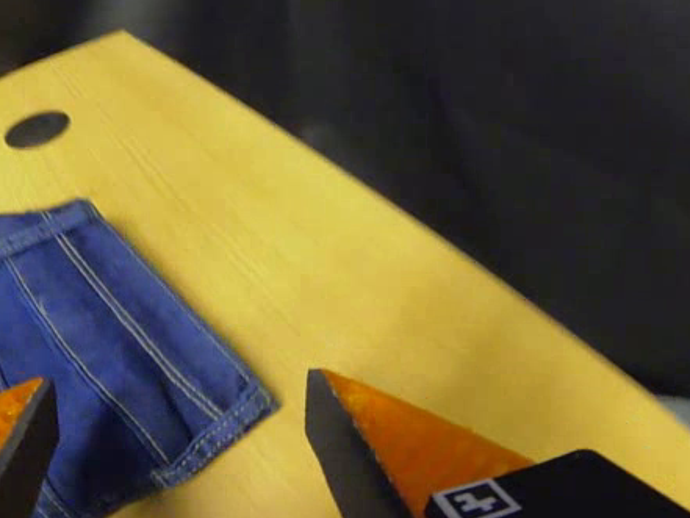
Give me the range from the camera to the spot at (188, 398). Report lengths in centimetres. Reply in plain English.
The camera is 17.9 cm from the spot at (188, 398).

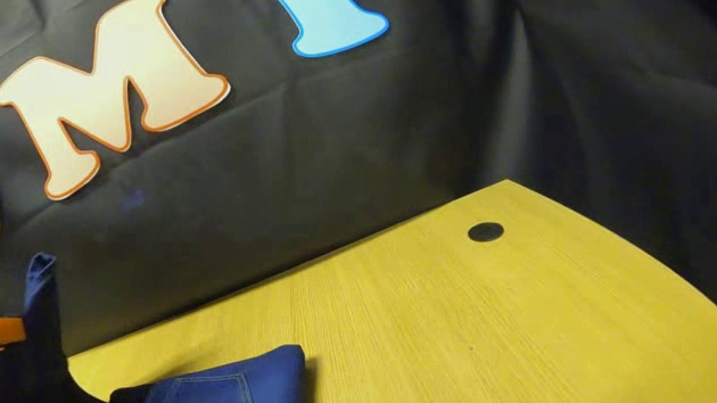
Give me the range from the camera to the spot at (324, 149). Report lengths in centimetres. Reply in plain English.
The camera is 58.9 cm from the spot at (324, 149).

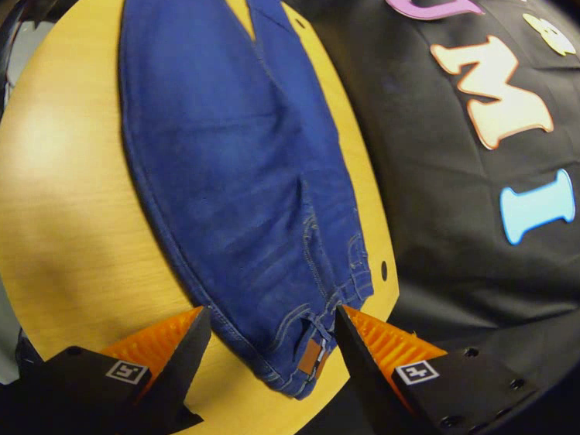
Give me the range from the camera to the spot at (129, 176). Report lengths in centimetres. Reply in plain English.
The camera is 13.4 cm from the spot at (129, 176).

